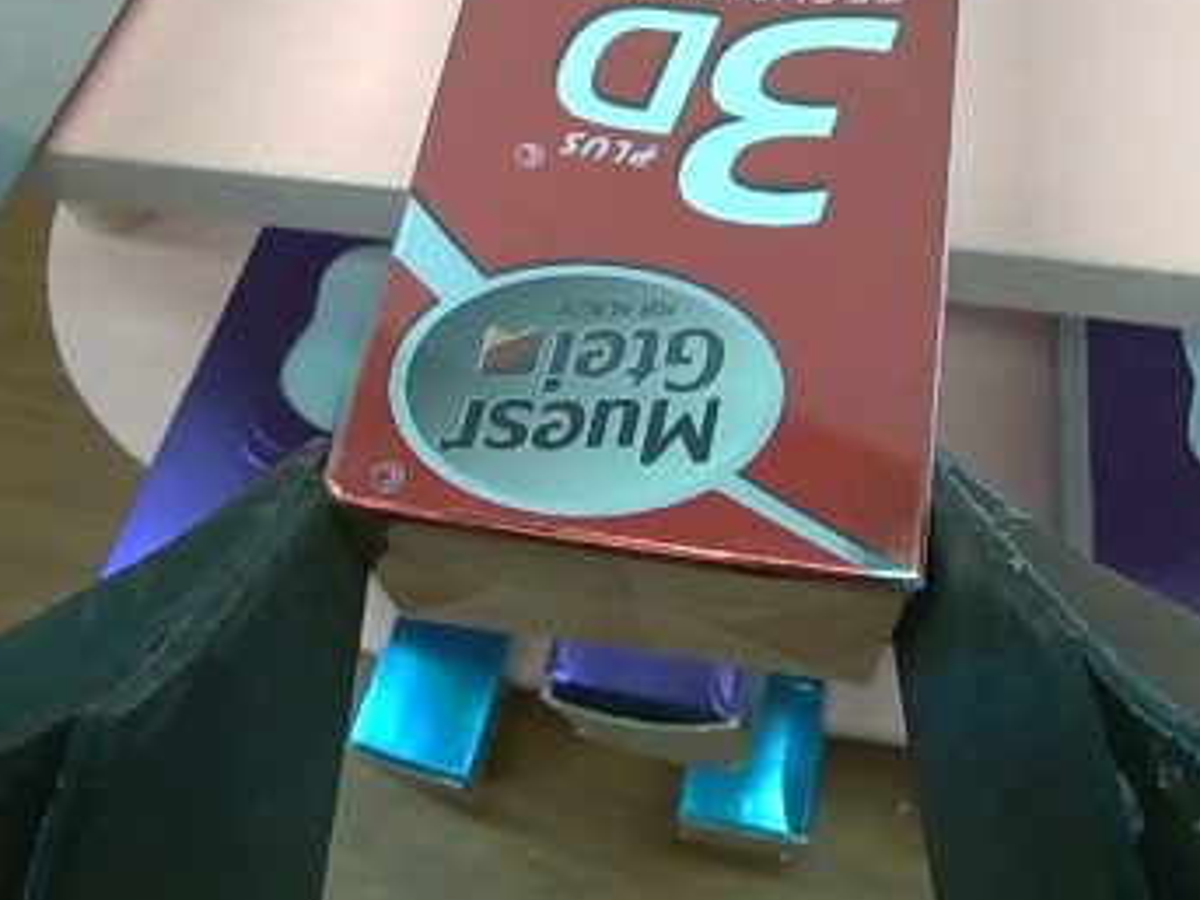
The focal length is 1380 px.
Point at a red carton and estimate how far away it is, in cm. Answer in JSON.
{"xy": [638, 425], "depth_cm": 12.9}
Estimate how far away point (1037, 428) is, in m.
0.344
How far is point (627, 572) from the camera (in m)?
0.128
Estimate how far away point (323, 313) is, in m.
0.318
